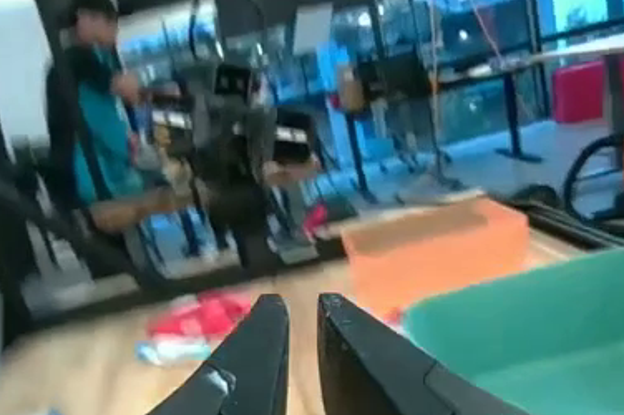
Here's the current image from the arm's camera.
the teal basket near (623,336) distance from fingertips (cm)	40
